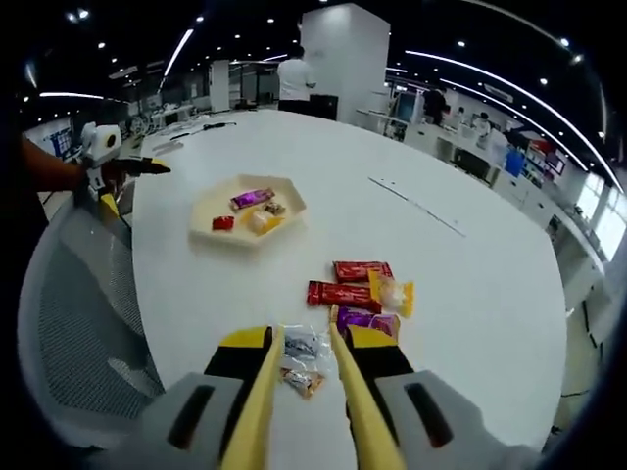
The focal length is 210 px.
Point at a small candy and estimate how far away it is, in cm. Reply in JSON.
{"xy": [258, 196], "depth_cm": 38.6}
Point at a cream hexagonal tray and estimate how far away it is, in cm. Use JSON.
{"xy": [212, 206], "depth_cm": 37.8}
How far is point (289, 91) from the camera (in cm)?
190.3
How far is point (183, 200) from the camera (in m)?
0.404
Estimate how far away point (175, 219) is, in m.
0.350
